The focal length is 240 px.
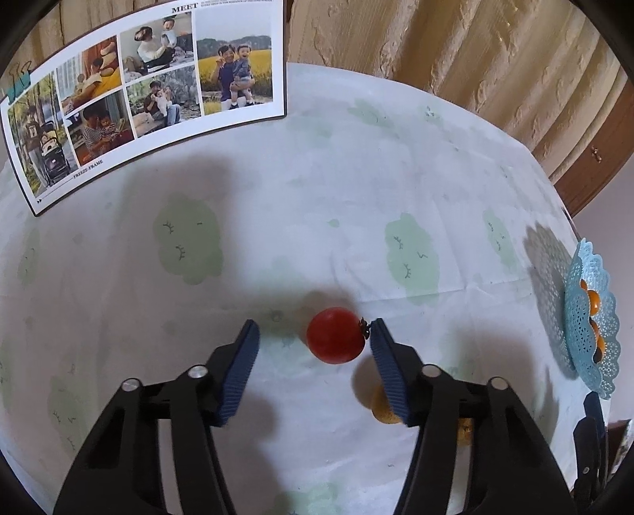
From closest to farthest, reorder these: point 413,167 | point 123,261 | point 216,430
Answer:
1. point 216,430
2. point 123,261
3. point 413,167

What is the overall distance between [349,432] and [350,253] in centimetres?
10.8

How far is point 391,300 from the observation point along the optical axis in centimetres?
14.5

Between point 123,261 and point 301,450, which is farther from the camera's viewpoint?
point 123,261

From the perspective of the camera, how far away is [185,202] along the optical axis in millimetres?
152

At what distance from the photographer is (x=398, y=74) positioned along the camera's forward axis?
457mm

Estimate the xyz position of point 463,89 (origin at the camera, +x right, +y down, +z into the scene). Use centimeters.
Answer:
(39.2, -45.3, 42.9)

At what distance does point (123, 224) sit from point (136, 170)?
0.193 feet

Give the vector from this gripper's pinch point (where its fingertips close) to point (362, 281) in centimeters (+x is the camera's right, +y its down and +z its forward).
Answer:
(3.0, -2.3, 1.7)

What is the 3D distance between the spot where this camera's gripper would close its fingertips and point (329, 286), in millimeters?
25

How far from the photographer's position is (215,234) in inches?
5.71

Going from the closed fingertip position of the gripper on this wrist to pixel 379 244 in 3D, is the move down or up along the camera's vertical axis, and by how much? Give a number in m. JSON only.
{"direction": "up", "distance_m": 0.047}

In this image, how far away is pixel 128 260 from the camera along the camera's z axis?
0.126m

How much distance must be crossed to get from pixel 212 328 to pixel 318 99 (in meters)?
0.264

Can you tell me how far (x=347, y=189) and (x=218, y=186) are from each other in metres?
0.097

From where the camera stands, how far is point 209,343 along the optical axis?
0.116m

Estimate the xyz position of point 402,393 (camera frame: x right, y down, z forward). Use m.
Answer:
(0.029, 0.043, 0.068)

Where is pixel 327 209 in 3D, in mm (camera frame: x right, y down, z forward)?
(9, -37, 168)

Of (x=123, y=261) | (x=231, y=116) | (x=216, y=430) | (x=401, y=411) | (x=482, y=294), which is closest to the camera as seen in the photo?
(x=401, y=411)

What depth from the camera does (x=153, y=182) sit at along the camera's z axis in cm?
15.6

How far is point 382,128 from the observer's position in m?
0.233

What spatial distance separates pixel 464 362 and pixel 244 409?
141mm

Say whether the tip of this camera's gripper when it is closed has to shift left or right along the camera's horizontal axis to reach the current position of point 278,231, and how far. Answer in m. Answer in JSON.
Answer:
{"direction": "left", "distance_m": 0.023}

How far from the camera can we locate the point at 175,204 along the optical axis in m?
0.150

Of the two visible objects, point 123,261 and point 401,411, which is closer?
point 401,411

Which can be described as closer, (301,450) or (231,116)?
(301,450)

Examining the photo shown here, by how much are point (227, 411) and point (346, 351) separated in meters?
0.061
